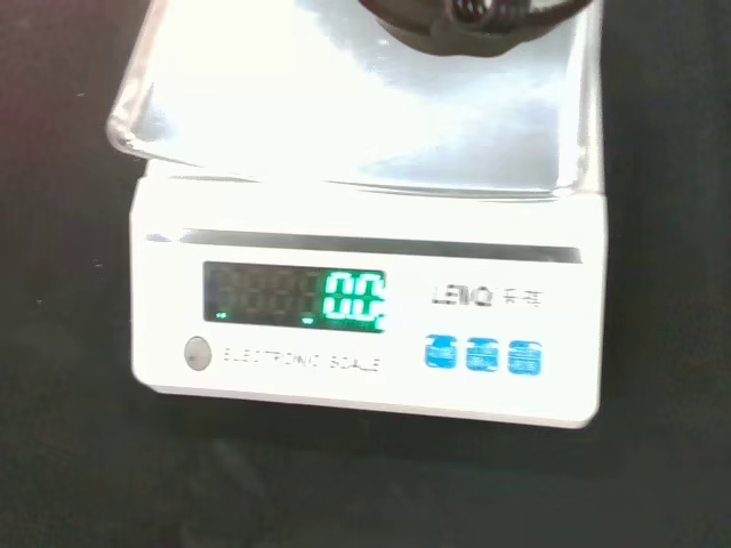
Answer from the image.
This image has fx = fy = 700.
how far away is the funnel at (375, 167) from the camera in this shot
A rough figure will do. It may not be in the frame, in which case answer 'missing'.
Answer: missing
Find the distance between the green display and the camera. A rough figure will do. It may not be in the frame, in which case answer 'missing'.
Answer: Approx. 28 cm.
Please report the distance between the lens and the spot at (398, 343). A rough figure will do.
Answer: Approx. 28 cm.
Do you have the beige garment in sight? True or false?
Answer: False.
